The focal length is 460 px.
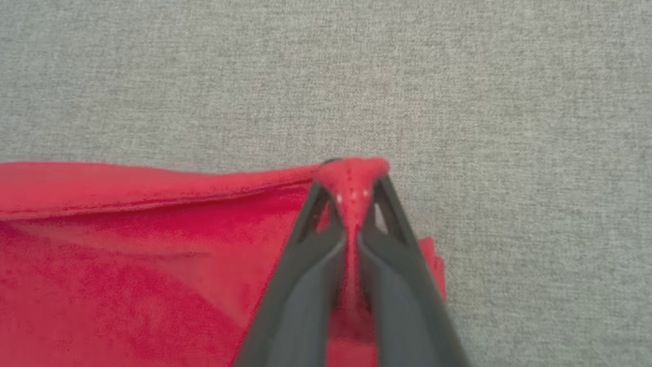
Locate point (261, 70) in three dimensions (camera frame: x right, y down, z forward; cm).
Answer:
(-2.7, -4.8, 19.4)

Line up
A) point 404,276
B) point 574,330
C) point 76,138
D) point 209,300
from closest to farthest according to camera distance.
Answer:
point 404,276, point 574,330, point 209,300, point 76,138

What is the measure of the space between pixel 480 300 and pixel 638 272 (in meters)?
0.05

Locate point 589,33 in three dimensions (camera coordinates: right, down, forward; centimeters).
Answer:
(10.4, -5.9, 17.4)

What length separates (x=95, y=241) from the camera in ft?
0.63

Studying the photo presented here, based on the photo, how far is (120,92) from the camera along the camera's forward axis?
20.5 centimetres

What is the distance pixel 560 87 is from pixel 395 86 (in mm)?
63

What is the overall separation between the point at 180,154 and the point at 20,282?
3.33 inches

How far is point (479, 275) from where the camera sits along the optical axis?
0.17 metres

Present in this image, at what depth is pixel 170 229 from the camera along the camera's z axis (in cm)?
18.0

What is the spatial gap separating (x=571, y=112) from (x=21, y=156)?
9.17 inches

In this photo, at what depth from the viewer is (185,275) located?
0.599ft

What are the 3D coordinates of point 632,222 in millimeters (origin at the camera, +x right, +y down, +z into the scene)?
(106, 14, 159)

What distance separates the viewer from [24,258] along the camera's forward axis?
0.646 feet

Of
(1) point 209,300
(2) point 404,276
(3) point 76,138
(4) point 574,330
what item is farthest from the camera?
(3) point 76,138

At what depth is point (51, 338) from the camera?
189mm

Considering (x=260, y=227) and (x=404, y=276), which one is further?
(x=260, y=227)

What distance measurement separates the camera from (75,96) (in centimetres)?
20.9

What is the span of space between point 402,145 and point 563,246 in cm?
6.6

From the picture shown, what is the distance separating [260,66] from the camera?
195mm

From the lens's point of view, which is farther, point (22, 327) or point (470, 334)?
point (22, 327)

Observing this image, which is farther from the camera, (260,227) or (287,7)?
(287,7)
